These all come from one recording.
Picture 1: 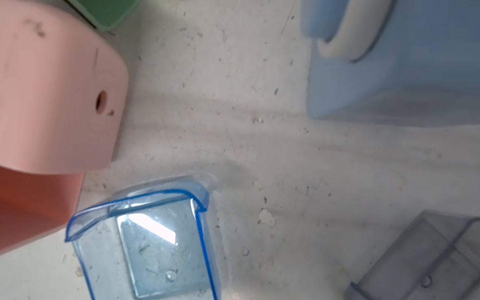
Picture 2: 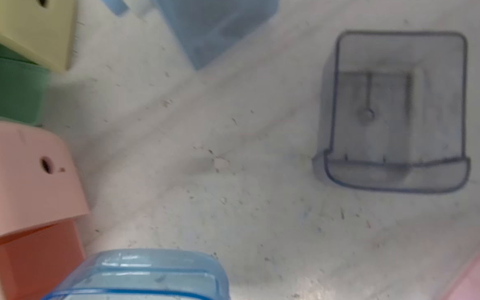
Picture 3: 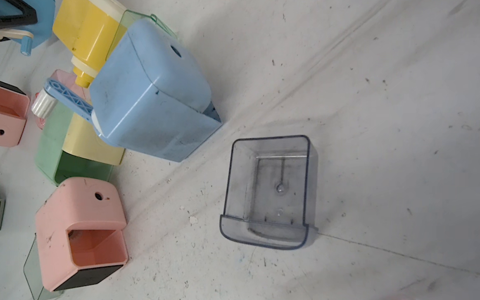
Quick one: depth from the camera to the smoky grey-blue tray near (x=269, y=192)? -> The camera is 19.4cm from the smoky grey-blue tray near (x=269, y=192).
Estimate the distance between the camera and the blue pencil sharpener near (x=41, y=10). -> Around 35.4cm.
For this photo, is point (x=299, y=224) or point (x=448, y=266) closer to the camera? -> The closer one is point (x=448, y=266).
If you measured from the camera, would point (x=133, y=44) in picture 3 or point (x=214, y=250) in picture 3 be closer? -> That's point (x=133, y=44) in picture 3.
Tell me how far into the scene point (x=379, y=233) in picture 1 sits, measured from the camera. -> The depth is 13.2cm.
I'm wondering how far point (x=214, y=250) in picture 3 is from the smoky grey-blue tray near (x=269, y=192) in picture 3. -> The distance is about 6.0cm.
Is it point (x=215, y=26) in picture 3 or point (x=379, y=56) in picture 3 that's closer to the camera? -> The nearer one is point (x=379, y=56) in picture 3.
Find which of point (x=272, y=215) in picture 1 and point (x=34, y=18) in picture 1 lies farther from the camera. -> I think point (x=272, y=215) in picture 1.
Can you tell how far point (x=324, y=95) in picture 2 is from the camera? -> It's 15.1cm away.
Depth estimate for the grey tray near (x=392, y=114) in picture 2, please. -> Depth: 14.9cm.
